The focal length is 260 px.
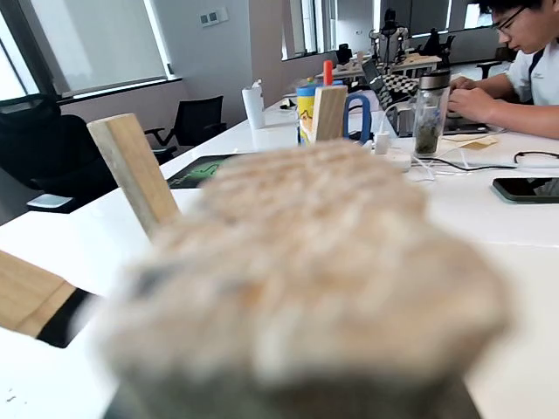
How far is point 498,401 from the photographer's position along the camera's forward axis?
0.21 metres

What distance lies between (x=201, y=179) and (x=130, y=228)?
0.24 meters

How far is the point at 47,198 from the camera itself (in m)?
0.95

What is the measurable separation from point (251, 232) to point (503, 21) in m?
1.01

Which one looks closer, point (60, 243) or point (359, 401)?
point (359, 401)

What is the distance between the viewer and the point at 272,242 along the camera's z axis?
0.05 metres

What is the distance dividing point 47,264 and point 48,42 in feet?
5.60

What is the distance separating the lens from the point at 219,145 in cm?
101.1

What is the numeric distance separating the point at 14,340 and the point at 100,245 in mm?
201

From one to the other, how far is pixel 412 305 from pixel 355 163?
0.04 metres

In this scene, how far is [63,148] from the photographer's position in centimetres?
128.1

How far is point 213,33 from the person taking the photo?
197.7 cm

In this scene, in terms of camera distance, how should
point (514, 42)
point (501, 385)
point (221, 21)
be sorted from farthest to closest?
1. point (221, 21)
2. point (514, 42)
3. point (501, 385)

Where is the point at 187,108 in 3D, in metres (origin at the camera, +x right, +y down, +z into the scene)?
(-0.726, -0.849, 1.983)

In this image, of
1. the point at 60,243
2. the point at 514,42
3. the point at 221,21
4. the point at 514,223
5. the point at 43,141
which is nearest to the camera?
the point at 514,223

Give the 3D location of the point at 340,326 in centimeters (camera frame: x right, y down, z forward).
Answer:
(1.0, 1.9, 4.7)

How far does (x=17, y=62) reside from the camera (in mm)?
1308

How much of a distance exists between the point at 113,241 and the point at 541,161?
87.9 cm

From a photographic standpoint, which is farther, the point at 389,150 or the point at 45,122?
the point at 45,122

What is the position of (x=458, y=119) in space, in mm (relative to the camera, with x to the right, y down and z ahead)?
(558, -331, 852)

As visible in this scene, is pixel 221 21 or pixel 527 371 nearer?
pixel 527 371

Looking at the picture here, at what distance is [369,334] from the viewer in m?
0.05

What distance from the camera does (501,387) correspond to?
0.710 feet
